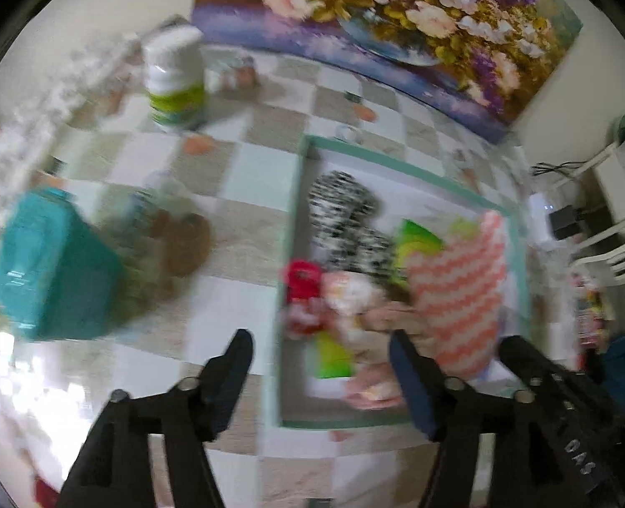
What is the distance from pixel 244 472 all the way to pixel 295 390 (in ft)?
0.271

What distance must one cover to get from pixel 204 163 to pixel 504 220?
374mm

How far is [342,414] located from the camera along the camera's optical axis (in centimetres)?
17.1

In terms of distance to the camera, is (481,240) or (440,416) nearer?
(440,416)

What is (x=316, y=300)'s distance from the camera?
0.159 meters

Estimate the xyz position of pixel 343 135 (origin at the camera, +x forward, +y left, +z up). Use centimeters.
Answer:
(26.4, -3.4, 13.3)

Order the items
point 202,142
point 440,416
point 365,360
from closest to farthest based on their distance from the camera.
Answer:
point 440,416, point 365,360, point 202,142

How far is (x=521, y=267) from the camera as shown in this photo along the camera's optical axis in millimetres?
250

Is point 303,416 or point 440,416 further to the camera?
point 303,416

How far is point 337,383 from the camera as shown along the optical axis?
17.9 centimetres

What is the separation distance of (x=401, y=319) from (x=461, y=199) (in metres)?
0.211

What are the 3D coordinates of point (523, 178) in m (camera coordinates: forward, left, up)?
(0.386, -0.442, 0.169)

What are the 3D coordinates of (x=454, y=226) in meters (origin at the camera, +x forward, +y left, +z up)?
(0.260, -0.162, 0.033)

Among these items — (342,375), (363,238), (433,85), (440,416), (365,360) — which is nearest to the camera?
(440,416)

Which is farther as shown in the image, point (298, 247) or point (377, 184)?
point (377, 184)

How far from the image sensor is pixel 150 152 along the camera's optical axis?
0.200m

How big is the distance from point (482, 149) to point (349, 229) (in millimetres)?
361

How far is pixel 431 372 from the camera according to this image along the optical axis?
7.8cm

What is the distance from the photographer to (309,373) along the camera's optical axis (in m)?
0.177

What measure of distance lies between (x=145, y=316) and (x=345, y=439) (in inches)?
7.25

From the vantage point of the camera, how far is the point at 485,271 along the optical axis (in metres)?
0.188

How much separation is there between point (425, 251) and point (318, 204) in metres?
0.099

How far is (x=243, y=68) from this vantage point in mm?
270
